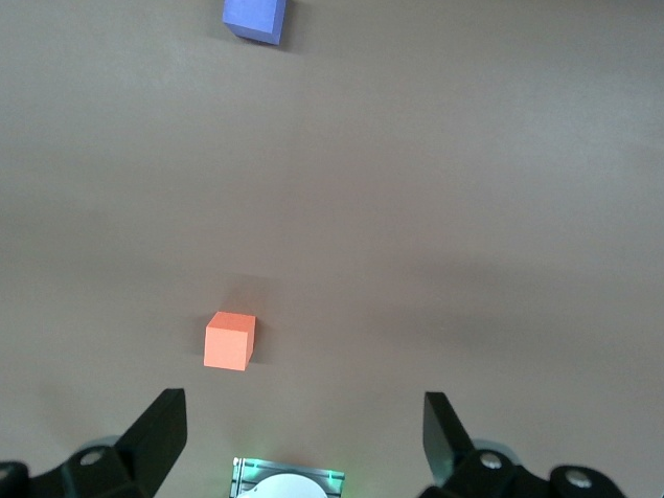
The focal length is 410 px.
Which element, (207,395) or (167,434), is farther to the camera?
(207,395)

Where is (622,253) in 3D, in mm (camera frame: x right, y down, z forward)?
(443, 7, 607)

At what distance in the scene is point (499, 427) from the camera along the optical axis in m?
0.68

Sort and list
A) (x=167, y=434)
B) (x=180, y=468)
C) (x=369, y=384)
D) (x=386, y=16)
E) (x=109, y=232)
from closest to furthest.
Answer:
1. (x=167, y=434)
2. (x=386, y=16)
3. (x=109, y=232)
4. (x=369, y=384)
5. (x=180, y=468)

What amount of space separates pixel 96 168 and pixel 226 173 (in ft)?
0.61

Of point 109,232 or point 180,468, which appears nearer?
point 109,232

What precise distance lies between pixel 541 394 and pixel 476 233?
1.005 ft

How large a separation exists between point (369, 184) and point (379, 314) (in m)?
0.20

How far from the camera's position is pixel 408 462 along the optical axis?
0.70 metres

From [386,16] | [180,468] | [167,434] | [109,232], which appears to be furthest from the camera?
[180,468]

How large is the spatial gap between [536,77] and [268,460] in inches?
28.97

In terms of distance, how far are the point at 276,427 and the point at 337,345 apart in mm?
185

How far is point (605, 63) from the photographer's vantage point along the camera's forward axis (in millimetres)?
541

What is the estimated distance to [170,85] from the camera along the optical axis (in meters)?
0.55

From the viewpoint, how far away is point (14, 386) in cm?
66.5

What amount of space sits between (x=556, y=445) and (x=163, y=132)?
2.670 ft

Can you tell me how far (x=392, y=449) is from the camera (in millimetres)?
695

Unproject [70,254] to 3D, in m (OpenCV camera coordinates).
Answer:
(-0.395, 0.009, 0.609)

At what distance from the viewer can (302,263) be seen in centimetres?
61.2

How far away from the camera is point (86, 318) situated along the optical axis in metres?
0.64

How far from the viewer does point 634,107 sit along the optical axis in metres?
0.56

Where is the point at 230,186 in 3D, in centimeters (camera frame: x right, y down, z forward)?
(-14.6, -9.0, 58.4)
